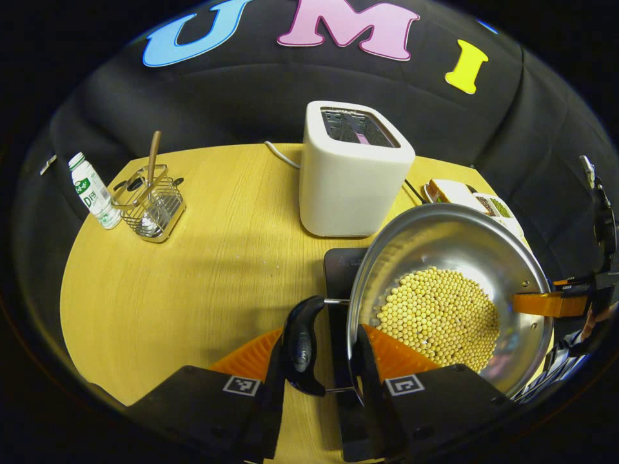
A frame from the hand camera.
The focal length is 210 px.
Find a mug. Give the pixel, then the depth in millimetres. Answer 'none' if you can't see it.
none

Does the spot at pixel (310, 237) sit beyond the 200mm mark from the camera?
Yes.

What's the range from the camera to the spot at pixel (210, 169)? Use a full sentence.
The image puts the spot at pixel (210, 169) at a depth of 421mm.

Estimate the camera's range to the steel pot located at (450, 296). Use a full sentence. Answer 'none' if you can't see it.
The steel pot located at (450, 296) lies at roughly 190mm from the camera.

